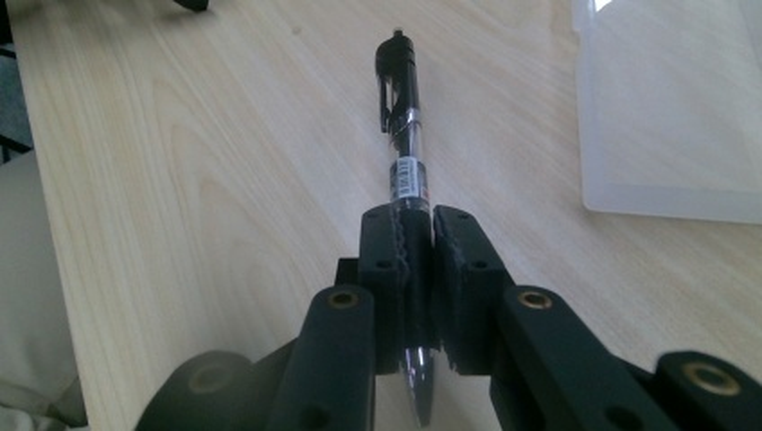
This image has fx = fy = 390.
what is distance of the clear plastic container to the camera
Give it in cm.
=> 15.6 cm
